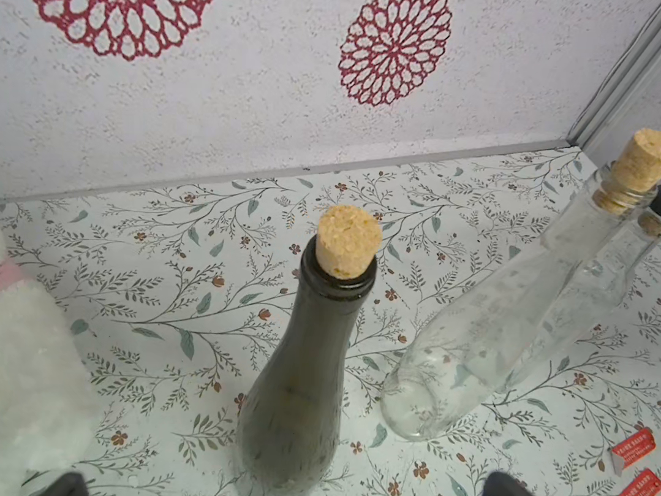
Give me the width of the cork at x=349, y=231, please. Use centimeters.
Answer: approx. 2.1 cm
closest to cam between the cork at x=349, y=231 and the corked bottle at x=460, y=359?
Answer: the cork
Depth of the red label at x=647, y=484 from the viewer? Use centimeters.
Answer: approx. 42.9 cm
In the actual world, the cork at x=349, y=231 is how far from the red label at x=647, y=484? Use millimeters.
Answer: approx. 513 mm
